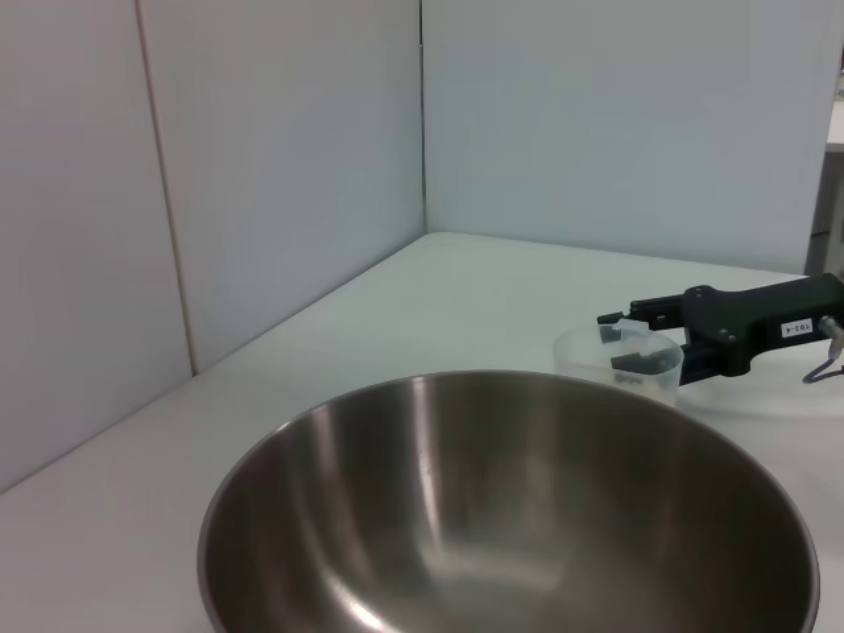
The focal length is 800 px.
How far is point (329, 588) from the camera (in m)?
0.36
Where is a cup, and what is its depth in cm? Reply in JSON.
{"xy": [620, 360], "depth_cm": 48.9}
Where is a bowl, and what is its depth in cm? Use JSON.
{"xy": [514, 516], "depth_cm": 40.0}
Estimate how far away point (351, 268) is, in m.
0.78
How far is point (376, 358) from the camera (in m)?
0.62
